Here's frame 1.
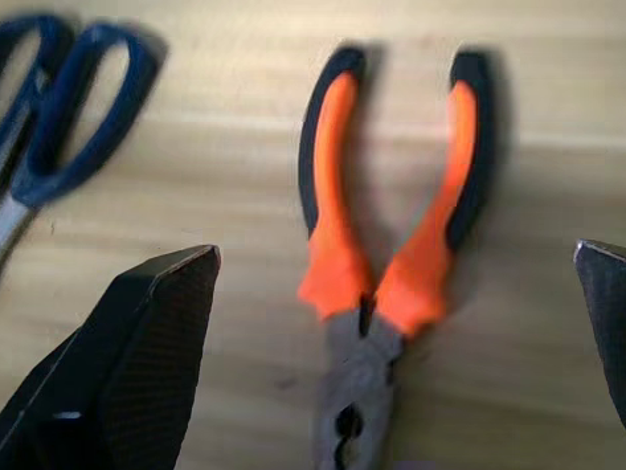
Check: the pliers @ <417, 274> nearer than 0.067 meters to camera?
No.
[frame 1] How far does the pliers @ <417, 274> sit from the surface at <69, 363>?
0.098 meters.
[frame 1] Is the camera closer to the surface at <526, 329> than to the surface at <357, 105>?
Yes.
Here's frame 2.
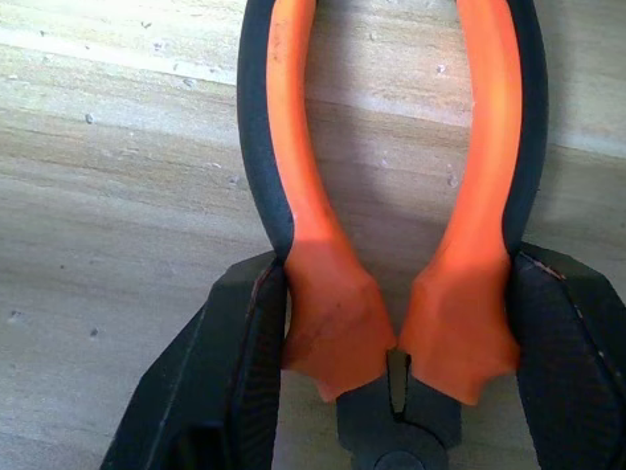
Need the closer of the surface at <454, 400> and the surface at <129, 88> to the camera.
The surface at <454, 400>.
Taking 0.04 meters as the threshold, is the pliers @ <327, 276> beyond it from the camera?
Yes.
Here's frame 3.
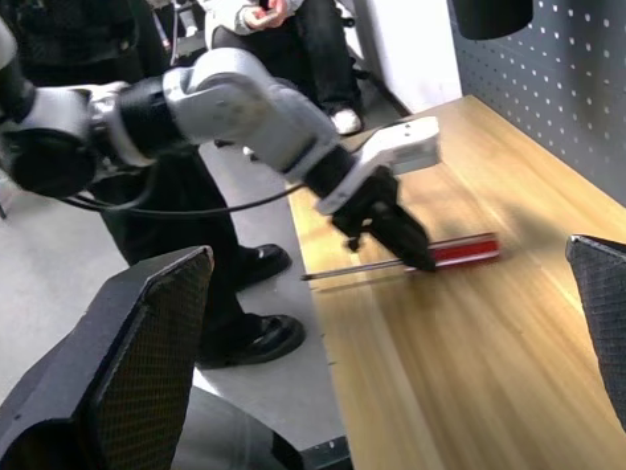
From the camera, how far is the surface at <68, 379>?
0.063 meters.
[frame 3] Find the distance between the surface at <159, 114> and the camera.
0.401 meters.
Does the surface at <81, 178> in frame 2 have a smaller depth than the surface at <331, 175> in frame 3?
Yes.
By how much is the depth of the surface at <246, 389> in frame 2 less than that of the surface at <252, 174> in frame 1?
0.112 meters.
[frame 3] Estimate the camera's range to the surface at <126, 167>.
0.433 meters.
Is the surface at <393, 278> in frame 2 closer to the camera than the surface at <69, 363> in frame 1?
No.
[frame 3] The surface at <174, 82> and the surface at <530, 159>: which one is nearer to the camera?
The surface at <174, 82>.
